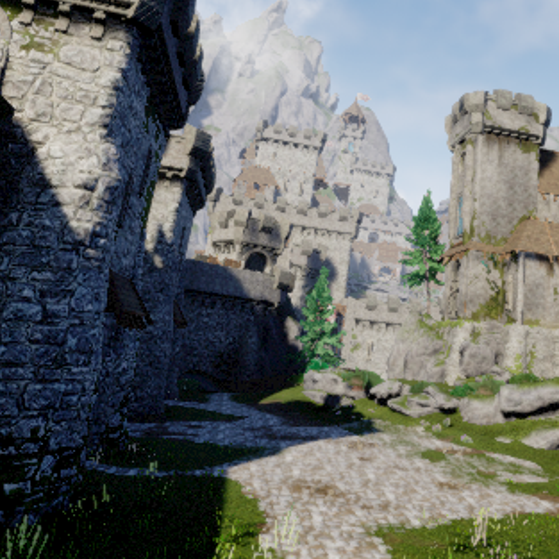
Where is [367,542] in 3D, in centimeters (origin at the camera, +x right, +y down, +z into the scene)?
(232, 625, 1543)

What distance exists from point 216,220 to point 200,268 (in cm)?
1237

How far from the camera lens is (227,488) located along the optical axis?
66.0 feet

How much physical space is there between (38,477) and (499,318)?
37.9 m

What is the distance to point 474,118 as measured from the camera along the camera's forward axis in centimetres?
4710

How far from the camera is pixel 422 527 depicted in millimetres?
16804

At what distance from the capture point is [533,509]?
1939 cm

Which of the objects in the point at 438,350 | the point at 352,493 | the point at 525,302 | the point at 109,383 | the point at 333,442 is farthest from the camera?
the point at 438,350

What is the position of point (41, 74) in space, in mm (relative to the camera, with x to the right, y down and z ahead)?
(-6943, -6240, 17740)

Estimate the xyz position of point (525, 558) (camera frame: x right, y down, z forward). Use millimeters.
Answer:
(6190, 6743, 14848)

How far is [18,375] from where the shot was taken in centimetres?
1640

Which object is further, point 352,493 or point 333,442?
point 333,442

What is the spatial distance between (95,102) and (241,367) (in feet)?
133

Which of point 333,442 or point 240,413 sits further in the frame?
point 240,413

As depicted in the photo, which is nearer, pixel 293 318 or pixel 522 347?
pixel 522 347

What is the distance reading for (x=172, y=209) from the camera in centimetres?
3764

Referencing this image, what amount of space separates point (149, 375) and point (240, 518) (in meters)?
20.6

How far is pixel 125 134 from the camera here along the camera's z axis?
19.7 metres

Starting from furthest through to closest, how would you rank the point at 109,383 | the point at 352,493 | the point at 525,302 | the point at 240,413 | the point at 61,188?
the point at 525,302 > the point at 240,413 > the point at 109,383 > the point at 352,493 > the point at 61,188

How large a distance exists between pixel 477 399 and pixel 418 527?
811 inches

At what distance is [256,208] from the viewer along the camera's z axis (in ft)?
267

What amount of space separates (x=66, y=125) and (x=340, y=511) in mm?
13662

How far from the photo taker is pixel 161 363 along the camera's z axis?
121 feet
